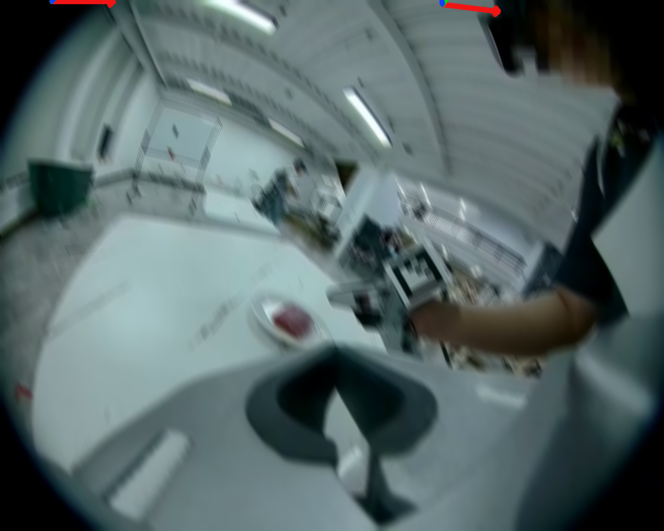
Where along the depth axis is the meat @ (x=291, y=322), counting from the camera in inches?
11.6
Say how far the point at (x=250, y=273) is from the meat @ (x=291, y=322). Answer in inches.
8.0
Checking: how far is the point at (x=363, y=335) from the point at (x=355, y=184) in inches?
177.7
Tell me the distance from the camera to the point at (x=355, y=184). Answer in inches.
162.4
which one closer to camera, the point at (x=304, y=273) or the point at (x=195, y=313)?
point at (x=195, y=313)
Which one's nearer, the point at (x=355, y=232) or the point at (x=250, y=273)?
point at (x=250, y=273)
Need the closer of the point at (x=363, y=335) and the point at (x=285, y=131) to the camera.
point at (x=363, y=335)
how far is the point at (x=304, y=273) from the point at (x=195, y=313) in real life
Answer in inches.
15.2
